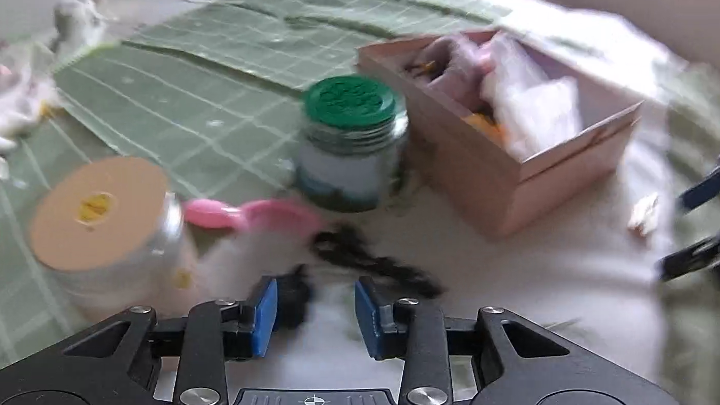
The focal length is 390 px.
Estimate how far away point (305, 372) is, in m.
0.193
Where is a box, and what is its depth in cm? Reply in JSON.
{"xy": [498, 192], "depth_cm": 22.6}
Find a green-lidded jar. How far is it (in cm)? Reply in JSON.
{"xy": [353, 134], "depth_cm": 23.7}
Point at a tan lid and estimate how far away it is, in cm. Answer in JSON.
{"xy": [106, 208], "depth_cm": 15.6}
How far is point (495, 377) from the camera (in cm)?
6.8
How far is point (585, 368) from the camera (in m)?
0.059
